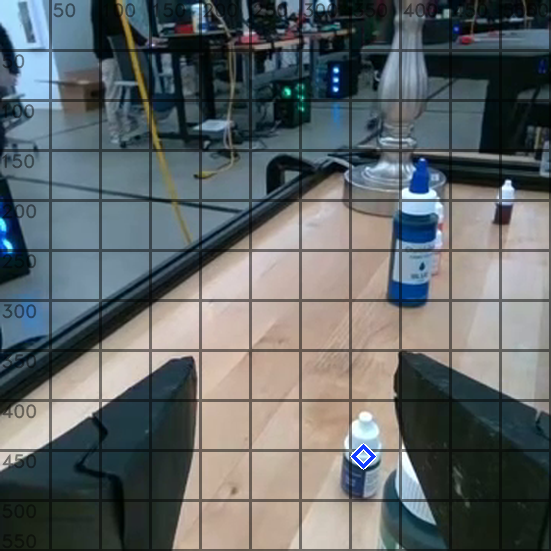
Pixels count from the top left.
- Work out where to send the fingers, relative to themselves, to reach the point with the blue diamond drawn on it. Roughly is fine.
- right by 5 cm / down by 10 cm / forward by 10 cm
